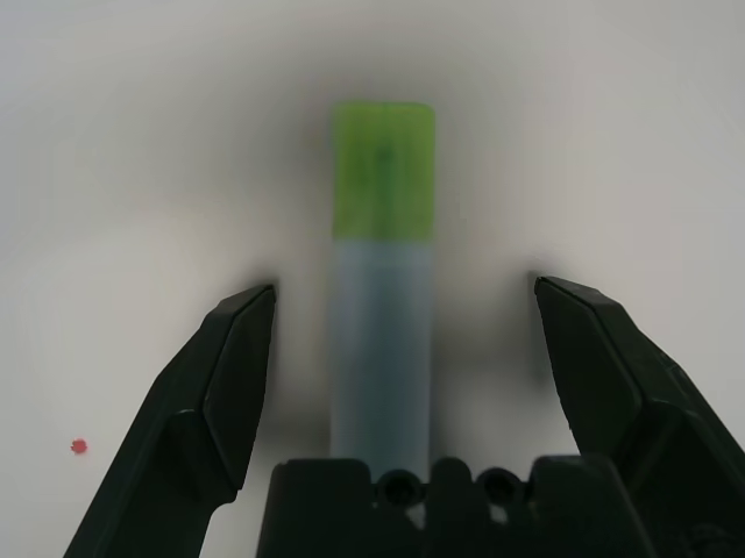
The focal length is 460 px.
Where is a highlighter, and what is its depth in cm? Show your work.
Position in the image: (382, 292)
Endpoints: (330, 289), (432, 292)
Size in pixels = √((432 − 330)² + (292 − 289)²) = 102 px
True size ≈ 2.8 cm
Distance from the camera = focal length × true size ÷ size in pixels = 460 × 2.8 ÷ 102 = 12.6 cm
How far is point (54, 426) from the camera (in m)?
0.13
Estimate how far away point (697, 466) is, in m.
0.07
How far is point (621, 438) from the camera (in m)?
0.08
